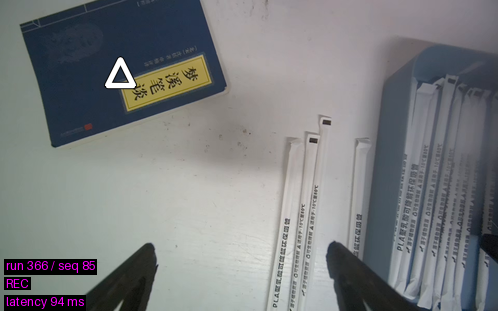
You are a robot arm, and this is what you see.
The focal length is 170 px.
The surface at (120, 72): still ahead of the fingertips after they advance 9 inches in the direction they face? no
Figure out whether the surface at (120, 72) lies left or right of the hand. left
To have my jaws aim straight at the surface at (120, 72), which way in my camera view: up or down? up
